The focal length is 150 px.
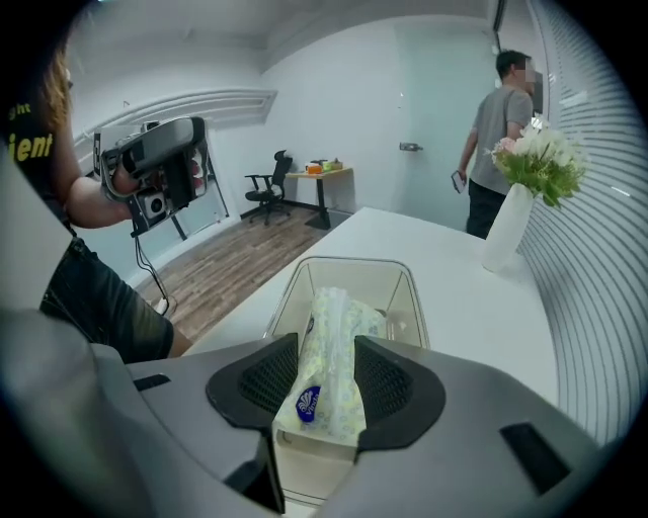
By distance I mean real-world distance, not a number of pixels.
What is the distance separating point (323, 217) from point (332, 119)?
4.417 feet

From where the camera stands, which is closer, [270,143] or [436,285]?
[436,285]

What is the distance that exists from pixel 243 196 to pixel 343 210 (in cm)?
198.1

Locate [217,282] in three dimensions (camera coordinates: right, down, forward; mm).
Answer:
(-1242, 261, 1546)

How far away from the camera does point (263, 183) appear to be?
2641 millimetres

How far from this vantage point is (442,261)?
31.7 centimetres

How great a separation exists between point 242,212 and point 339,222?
198.7 centimetres

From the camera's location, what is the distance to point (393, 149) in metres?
1.38

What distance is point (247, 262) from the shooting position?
5.847 feet

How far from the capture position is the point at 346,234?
44.9cm

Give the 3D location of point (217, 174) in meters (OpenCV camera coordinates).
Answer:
(-1.916, -1.529, 2.184)

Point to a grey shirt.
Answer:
(495, 121)

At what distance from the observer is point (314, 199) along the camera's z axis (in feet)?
8.60

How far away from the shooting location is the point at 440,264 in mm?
311

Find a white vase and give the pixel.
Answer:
(506, 232)

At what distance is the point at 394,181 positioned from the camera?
1587 millimetres

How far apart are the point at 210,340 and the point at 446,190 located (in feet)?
6.57

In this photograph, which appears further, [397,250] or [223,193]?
[223,193]

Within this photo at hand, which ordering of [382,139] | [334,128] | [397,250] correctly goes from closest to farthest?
[397,250]
[382,139]
[334,128]
